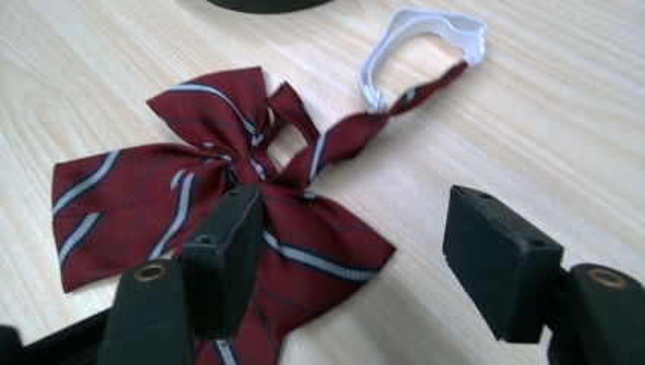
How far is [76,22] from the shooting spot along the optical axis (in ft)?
0.687

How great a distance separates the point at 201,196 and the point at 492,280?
4.79 inches

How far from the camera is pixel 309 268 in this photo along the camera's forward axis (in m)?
0.127

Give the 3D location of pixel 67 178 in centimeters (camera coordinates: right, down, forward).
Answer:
(-12.0, -0.2, 15.4)

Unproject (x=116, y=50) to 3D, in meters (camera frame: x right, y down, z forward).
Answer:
(-0.124, -0.079, 0.197)

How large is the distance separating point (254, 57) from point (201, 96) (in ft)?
0.144

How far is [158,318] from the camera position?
0.171 ft

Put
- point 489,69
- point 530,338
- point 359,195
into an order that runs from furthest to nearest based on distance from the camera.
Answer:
1. point 489,69
2. point 359,195
3. point 530,338

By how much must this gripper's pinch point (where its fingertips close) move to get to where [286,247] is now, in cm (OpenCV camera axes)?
(-2.2, 1.9, 1.6)

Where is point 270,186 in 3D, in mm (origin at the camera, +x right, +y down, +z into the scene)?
(-21, 2, 137)

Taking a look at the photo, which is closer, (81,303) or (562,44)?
(81,303)

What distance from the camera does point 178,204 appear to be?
0.496 feet

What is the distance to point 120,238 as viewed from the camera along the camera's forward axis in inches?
5.81

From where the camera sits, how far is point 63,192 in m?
0.151

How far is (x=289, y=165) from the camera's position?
0.140m

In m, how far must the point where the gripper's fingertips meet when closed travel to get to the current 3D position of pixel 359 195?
0.039

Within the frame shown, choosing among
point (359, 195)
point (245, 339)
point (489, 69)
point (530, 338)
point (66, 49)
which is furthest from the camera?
point (66, 49)

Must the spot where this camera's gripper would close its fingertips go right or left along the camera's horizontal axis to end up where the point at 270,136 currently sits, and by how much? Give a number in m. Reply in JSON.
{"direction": "left", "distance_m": 0.034}

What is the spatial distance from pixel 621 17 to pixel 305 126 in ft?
0.590

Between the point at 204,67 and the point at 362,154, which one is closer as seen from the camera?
the point at 362,154

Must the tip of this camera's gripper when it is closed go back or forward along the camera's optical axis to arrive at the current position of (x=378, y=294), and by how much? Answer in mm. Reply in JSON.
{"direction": "forward", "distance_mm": 22}

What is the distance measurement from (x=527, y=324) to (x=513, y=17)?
6.96 inches

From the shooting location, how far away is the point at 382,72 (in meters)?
0.175

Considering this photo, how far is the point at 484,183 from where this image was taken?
148 millimetres

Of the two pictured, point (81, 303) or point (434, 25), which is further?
point (434, 25)

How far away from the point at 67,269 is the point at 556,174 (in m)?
0.218
